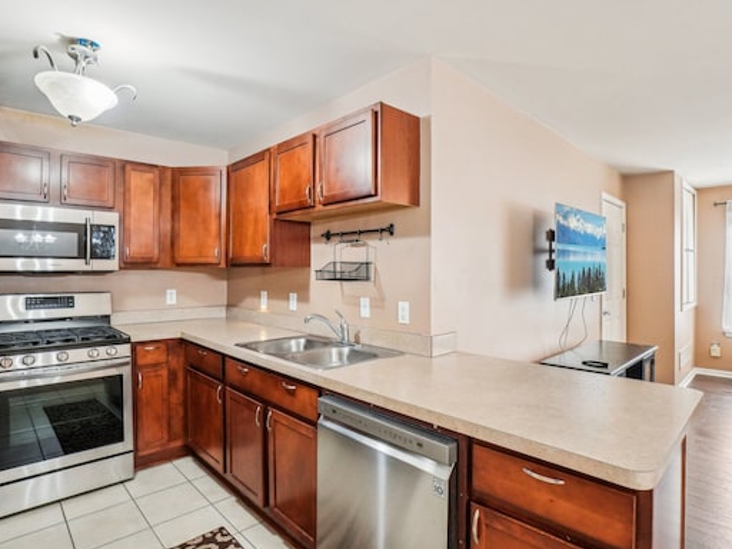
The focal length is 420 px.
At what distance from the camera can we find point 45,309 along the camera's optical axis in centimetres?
281

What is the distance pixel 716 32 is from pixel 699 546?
2.50 meters

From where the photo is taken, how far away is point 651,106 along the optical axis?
298 cm

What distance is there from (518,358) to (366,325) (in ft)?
3.82

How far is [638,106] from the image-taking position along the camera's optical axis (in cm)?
297

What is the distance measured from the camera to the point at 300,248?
2.98 meters

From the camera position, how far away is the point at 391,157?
2.11m

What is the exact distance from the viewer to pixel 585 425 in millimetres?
1292

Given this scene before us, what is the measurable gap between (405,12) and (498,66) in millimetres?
751

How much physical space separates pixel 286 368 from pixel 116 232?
1893 mm

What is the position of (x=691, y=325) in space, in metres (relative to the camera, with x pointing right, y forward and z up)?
(4.15, 5.66, -0.65)

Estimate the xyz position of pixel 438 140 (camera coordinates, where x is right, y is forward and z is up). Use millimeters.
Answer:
(375, 2257, 703)

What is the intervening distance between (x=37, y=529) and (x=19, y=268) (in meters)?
1.52

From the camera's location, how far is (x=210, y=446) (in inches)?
105

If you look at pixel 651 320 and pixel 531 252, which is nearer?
pixel 531 252

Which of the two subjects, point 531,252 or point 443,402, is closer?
point 443,402

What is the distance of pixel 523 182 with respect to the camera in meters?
3.06

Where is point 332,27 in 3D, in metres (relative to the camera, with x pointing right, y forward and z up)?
(-0.16, 1.96, 1.14)

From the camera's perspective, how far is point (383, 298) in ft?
8.06

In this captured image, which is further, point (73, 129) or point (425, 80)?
point (73, 129)

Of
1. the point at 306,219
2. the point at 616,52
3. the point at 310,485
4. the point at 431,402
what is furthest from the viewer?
the point at 306,219

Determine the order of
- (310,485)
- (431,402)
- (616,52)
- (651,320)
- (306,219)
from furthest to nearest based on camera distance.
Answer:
(651,320), (306,219), (616,52), (310,485), (431,402)

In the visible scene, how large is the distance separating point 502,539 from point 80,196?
3167mm
